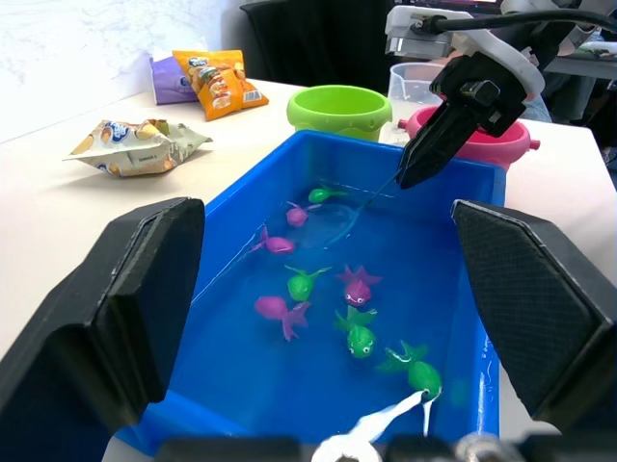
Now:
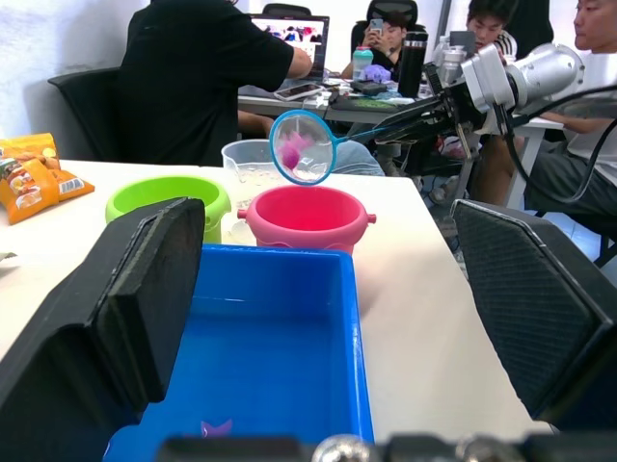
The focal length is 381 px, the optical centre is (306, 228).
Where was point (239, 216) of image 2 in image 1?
[399, 125]
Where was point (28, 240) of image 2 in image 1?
[219, 133]
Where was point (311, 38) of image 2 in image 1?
out of view
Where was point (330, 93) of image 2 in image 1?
hidden
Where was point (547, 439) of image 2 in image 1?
on the gripper
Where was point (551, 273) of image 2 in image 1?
on the gripper
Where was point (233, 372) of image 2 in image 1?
[375, 250]
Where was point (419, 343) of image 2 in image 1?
hidden
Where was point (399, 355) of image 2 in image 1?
hidden
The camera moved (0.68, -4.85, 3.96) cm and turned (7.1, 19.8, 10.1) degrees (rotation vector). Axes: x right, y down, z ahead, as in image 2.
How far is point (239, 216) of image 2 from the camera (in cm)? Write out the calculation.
Same point in image 1: (399, 125)
Lens distortion: small
Corrected for the turn = (399, 125) rotated by (-7.1, -19.8, -10.1) degrees = (251, 173)
Shift in y = 173 - 216 = -43 px
Pixels from centre = 173 - 228 = -55 px
Depth = (focal length * move down - pixels from centre * move ahead) / shift = (381 * (-4.85) - (-55) * 3.96) / (-43) = (-1847.85 - (-217.8)) / (-43) = -1630.05 / (-43) = 37.9 cm
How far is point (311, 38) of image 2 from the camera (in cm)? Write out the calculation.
Same point in image 1: out of view, so can't triangulate
Estimated depth ~ 146.3 cm
